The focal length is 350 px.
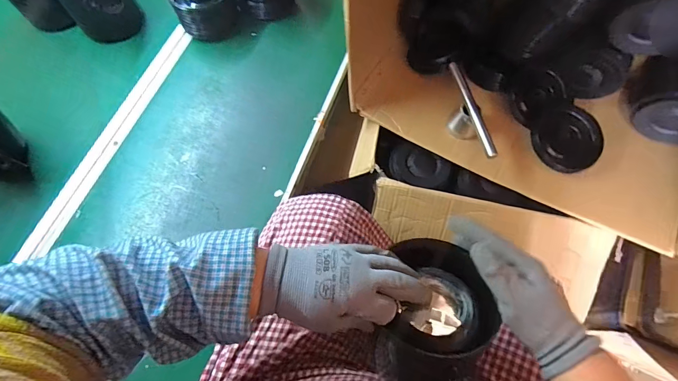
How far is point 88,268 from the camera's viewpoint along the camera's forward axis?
0.282 m

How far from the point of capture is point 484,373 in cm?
42.5

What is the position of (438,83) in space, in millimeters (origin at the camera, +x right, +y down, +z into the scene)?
(209, -225, 745)

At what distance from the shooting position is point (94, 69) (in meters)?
0.887

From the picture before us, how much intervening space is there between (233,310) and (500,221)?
509mm

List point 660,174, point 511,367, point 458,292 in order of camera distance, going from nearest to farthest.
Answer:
point 458,292
point 511,367
point 660,174

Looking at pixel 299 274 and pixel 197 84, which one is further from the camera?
pixel 197 84

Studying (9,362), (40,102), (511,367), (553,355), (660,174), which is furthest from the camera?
(40,102)

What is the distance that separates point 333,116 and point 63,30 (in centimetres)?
62.6

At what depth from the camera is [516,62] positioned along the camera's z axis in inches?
27.22

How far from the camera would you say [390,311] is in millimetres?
314

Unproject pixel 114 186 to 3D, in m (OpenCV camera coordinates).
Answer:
(-0.398, -0.008, 0.630)

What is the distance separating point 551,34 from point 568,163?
24.2cm

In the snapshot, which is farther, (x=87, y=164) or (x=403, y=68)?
(x=403, y=68)

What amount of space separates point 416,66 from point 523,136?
0.844 ft

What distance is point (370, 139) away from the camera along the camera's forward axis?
699mm

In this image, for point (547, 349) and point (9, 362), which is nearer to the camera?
point (9, 362)

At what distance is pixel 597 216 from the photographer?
1.971ft

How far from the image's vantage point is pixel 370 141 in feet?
2.289

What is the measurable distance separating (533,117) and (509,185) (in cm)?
13.8

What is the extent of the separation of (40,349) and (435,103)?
0.691 m

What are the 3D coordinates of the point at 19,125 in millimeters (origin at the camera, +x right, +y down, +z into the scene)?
(-688, -141, 765)

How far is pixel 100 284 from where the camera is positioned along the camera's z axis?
278mm
